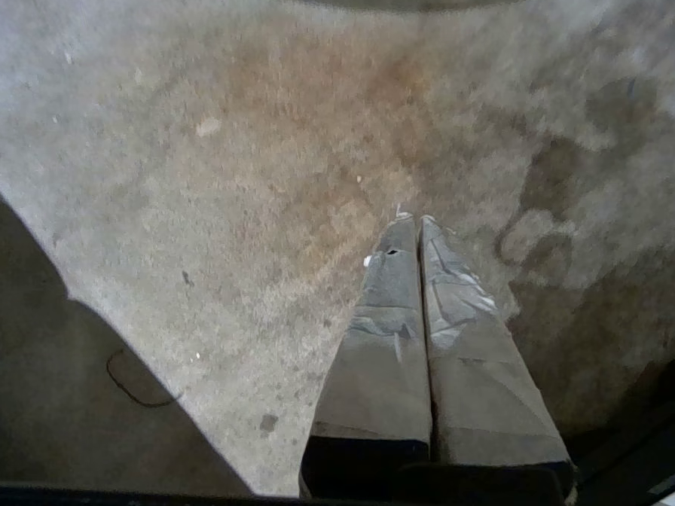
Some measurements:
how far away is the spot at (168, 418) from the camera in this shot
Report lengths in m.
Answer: 0.580m
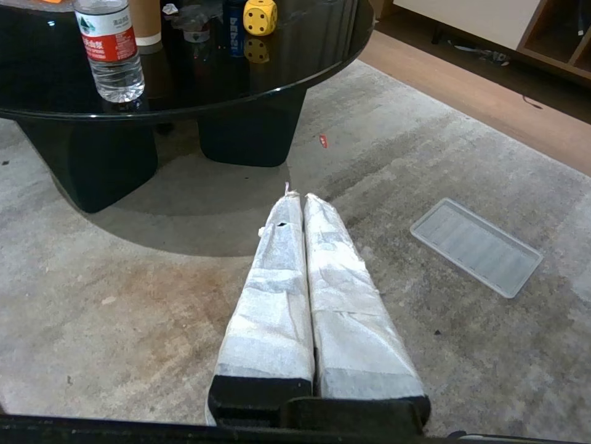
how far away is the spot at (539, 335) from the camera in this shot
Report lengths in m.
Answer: 0.845m
